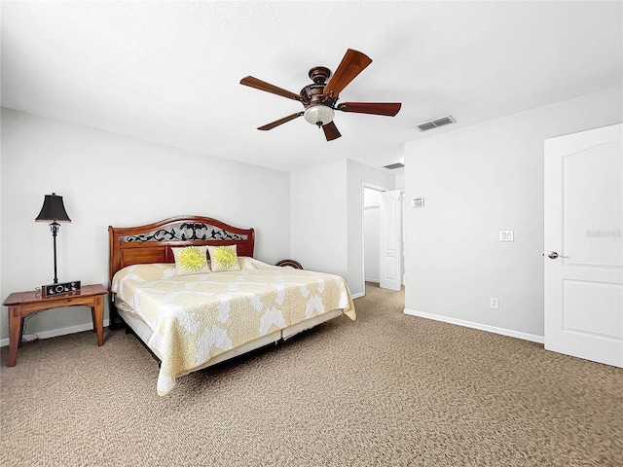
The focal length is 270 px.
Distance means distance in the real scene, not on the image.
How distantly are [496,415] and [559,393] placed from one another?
652mm

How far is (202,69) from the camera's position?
7.13 ft

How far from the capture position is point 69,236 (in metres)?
3.19

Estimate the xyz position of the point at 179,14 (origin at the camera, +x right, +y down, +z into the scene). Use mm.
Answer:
(-787, -1309, 1632)

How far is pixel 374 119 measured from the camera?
122 inches

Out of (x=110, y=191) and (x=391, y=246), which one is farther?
(x=391, y=246)

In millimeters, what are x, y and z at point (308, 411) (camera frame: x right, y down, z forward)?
(-23, 1181, 1819)

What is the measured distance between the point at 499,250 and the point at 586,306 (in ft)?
2.83

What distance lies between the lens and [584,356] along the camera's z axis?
248 centimetres

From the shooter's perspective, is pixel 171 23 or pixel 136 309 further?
pixel 136 309

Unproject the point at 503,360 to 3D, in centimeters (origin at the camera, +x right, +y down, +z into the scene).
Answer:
(174, 115, 248)

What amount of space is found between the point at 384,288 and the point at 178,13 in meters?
5.29

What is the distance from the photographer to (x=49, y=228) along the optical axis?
3.06m

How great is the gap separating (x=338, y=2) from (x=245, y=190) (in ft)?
11.7

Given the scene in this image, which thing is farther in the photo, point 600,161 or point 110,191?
point 110,191

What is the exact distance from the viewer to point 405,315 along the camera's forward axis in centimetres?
382

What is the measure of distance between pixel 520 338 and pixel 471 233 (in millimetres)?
1237

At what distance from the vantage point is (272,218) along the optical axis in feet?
17.2

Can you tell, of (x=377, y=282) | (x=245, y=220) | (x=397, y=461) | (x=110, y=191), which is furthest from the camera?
(x=377, y=282)

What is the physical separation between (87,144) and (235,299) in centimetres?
280

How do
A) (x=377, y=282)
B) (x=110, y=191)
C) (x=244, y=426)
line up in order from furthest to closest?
1. (x=377, y=282)
2. (x=110, y=191)
3. (x=244, y=426)

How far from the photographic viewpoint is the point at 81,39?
183 cm

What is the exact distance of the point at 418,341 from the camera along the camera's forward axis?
116 inches
